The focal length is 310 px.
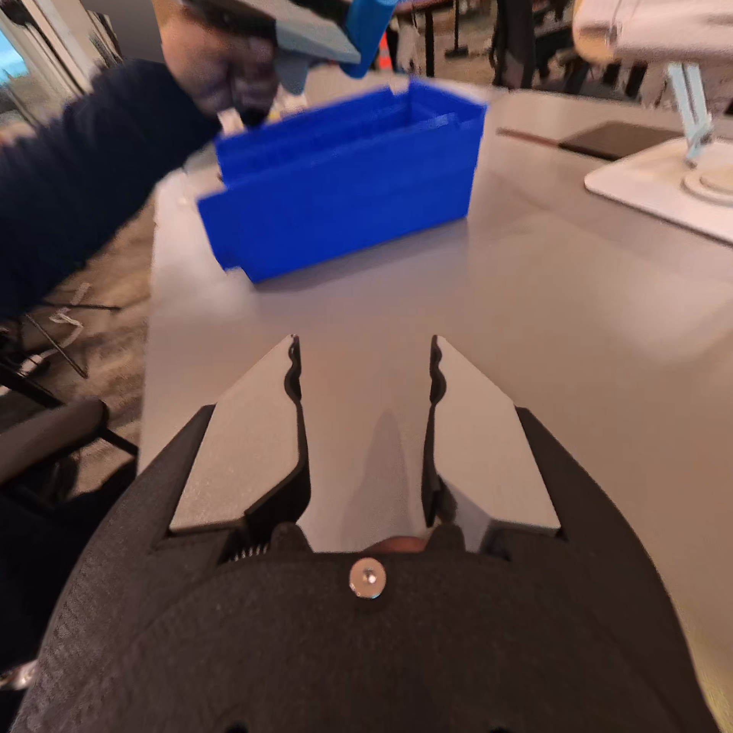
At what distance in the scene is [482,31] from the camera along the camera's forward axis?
4.93 meters

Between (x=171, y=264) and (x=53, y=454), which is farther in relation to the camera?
(x=171, y=264)

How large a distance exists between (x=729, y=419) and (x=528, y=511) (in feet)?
0.67

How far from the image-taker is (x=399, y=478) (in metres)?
0.19

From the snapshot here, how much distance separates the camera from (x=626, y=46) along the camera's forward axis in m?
0.24

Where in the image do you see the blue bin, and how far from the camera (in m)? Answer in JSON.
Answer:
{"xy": [345, 206], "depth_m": 0.311}

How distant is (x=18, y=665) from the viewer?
20.9 cm

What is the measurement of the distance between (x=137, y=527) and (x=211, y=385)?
229 mm

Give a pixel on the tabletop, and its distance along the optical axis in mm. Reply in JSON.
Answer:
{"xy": [515, 317], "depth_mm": 252}

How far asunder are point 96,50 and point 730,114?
697.4cm

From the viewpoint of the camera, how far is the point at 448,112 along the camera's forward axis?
0.35 meters

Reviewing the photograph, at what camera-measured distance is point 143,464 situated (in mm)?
230

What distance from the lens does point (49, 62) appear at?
13.933 ft

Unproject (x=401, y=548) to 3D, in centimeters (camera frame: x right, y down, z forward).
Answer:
(1.8, 9.5, 16.0)

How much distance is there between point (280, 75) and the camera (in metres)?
0.27

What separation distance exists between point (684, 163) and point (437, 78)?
530.3cm

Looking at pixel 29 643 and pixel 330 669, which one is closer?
pixel 330 669

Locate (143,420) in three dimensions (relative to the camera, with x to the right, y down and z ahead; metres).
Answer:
(-0.188, 0.046, 0.259)

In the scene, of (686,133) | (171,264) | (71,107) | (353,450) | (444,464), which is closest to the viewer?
(444,464)
